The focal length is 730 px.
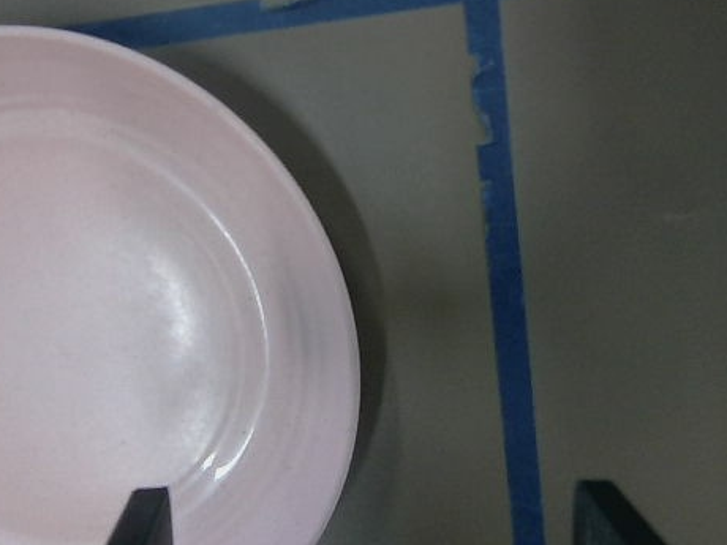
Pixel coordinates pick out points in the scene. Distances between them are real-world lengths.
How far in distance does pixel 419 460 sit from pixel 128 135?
138 mm

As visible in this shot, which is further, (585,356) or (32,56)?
(585,356)

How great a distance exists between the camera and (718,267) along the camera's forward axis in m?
0.222

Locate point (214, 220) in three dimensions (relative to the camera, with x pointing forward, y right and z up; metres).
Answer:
(0.227, -0.047, 0.016)

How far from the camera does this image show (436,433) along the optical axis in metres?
0.236

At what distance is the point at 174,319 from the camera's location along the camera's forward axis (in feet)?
0.763

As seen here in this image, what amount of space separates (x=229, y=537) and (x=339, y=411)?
6.1 cm

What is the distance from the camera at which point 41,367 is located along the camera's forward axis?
23.8 cm

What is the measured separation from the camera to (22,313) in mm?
235

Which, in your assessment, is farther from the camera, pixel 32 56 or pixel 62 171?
pixel 62 171

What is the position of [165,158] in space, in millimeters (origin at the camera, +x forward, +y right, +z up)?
(225, -62, 36)

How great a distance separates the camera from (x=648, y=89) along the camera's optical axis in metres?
0.215

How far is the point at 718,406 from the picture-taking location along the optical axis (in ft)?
0.753

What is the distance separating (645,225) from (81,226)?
173 mm

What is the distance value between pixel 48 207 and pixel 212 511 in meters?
0.113

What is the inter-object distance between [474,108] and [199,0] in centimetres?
8.9

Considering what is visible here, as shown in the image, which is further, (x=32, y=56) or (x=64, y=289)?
(x=64, y=289)

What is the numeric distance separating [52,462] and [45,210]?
8.5cm

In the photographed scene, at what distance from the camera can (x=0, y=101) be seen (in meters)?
0.220

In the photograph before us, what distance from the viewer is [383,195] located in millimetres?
224

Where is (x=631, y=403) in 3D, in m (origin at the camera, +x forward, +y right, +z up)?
(0.231, 0.081, -0.040)
